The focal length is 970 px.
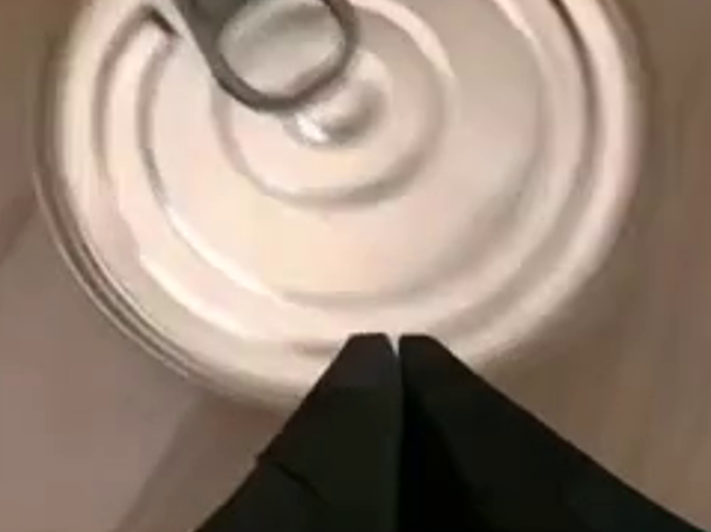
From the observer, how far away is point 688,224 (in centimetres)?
17.7

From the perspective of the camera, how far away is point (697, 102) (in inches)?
7.20

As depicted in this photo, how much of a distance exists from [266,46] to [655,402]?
9.1cm

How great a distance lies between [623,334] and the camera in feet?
0.564

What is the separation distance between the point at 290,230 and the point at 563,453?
7.3 centimetres

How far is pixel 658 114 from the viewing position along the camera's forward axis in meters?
0.182

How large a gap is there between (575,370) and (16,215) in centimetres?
10.5

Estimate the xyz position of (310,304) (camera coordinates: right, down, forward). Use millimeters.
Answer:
(-7, 6, 141)

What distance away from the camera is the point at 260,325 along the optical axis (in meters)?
0.140

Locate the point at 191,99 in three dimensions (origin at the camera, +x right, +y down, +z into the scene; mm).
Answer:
(-24, -25, 140)

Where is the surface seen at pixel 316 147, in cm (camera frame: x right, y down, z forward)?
(-0.6, -1.8, 14.1)

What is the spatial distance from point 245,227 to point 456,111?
0.118 feet

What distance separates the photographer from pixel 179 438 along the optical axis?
167 millimetres

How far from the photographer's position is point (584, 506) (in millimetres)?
68

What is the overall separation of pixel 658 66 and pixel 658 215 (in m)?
0.030

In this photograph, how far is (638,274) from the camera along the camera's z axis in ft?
0.573

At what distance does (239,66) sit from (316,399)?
64 mm

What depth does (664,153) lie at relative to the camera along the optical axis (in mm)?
180
